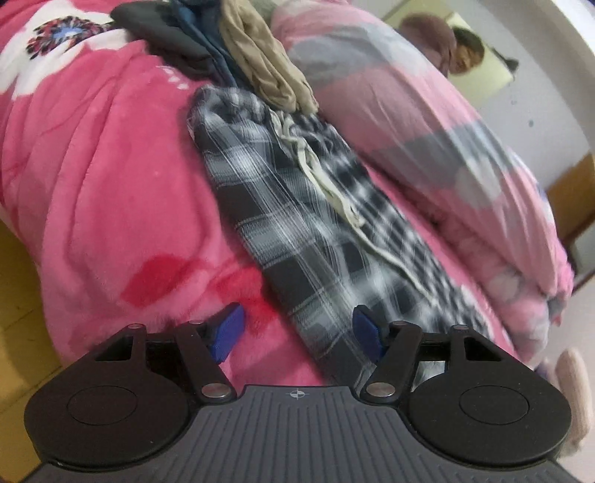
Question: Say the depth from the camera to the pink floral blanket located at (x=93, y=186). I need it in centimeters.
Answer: 13.5 cm

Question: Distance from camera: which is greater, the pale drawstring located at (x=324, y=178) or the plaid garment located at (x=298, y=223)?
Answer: The pale drawstring

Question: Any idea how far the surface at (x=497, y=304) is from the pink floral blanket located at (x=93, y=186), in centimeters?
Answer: 99.0 cm

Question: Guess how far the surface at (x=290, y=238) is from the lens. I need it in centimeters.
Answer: 19.1 cm

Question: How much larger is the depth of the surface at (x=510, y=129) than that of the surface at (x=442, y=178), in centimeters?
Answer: 129.1 cm

